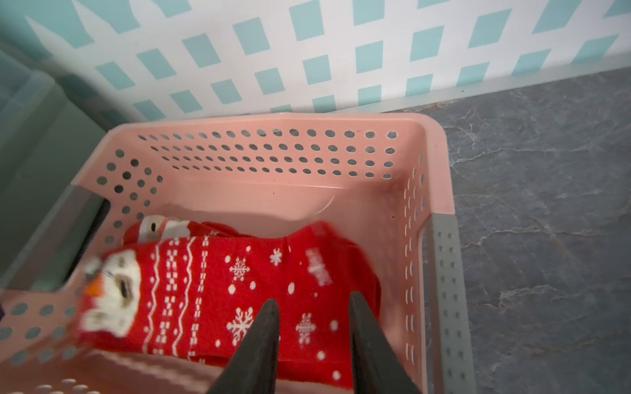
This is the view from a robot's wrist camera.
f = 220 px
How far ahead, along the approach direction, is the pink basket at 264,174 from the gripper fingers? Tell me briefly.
Approx. 162 mm.

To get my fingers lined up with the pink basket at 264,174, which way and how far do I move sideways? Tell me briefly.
53 mm left to line up with the pink basket at 264,174.

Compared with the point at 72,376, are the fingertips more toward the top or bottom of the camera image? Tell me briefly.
The fingertips are closer to the top edge than the point at 72,376.

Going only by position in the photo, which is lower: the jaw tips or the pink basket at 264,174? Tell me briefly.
In the photo, the jaw tips appear lower than the pink basket at 264,174.

